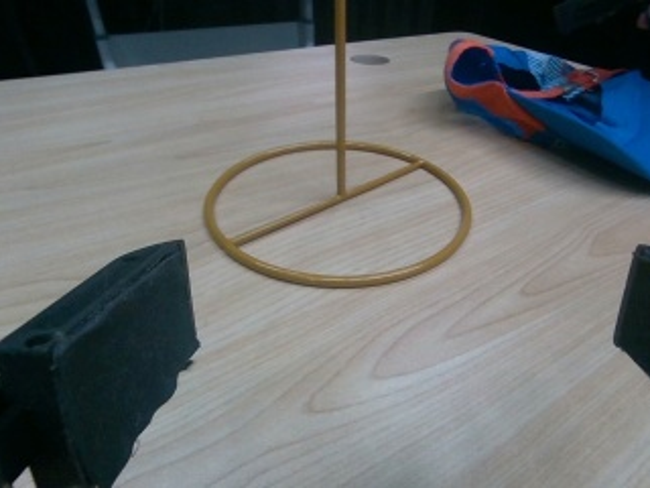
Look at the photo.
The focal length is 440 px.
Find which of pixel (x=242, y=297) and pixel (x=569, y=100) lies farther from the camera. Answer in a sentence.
Pixel (x=569, y=100) is further away.

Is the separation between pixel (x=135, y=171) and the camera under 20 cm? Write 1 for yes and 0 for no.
0

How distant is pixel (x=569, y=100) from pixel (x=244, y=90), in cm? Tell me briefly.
Roughly 31.3 cm.

